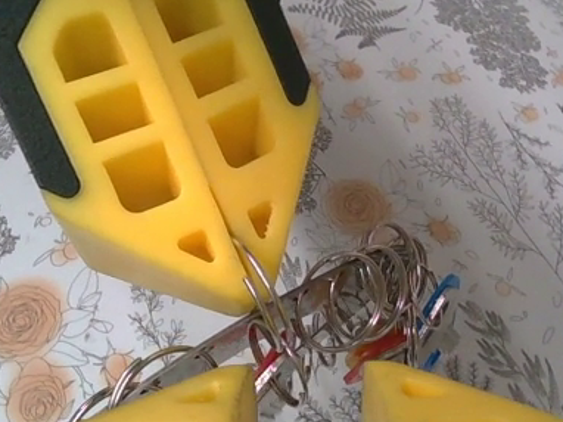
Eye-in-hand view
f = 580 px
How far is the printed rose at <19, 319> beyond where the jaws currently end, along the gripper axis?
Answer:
16.0 cm.
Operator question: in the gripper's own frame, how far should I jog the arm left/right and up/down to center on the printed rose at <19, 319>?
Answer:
14.2 cm left, then 11.7 cm down.
